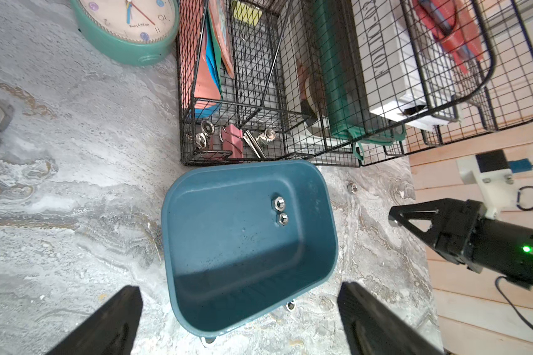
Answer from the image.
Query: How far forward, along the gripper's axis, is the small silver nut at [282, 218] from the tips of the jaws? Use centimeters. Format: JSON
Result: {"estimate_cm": 21.0}
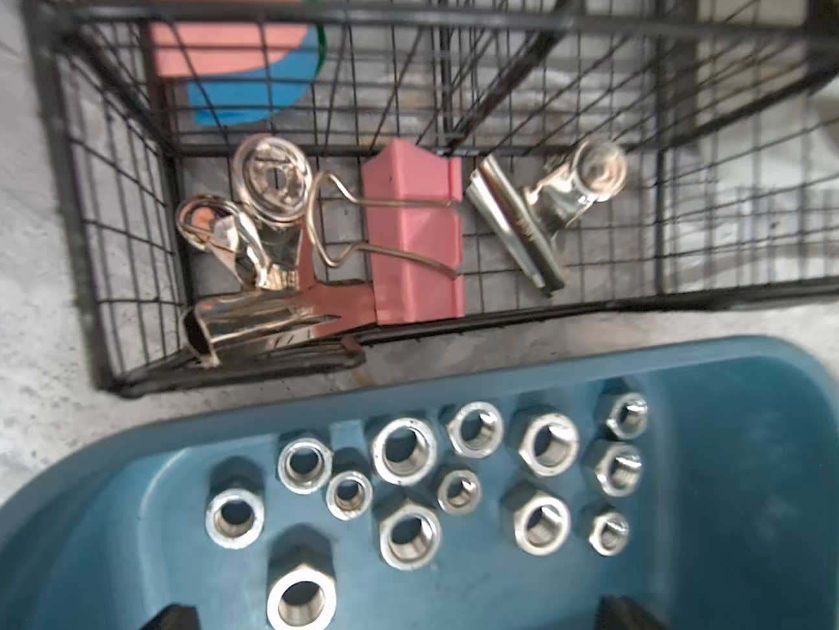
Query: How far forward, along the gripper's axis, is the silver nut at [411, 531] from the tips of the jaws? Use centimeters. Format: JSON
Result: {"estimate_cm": 6.1}
